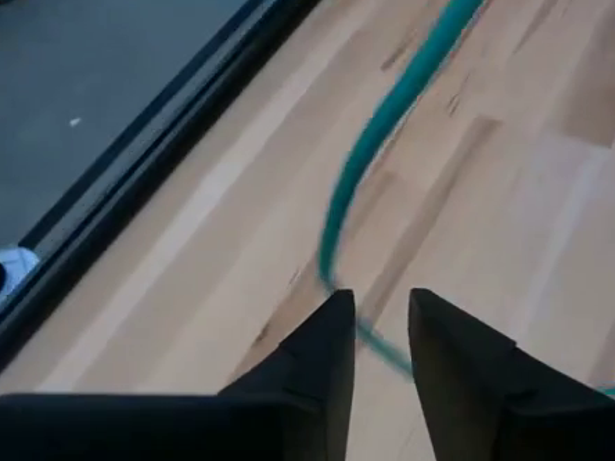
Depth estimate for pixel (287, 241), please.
11.7in

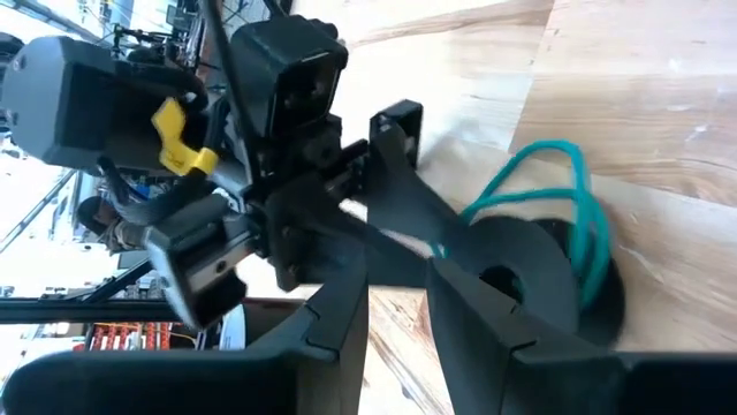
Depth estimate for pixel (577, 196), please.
6.6in

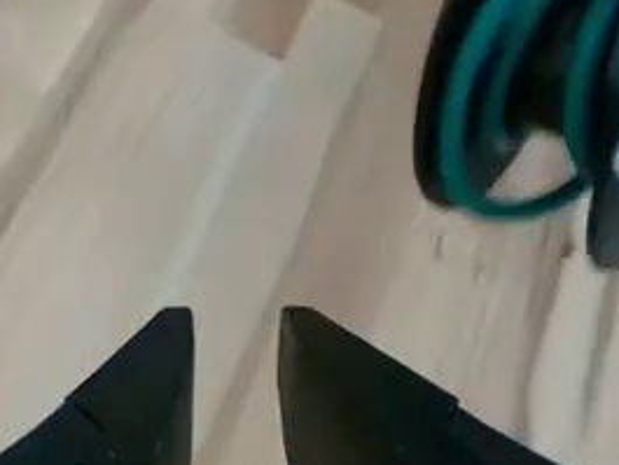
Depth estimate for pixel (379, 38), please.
15.6in

